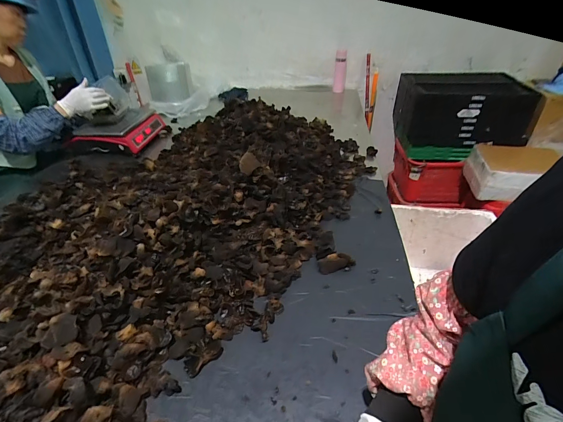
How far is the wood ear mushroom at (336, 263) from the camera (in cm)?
70.8
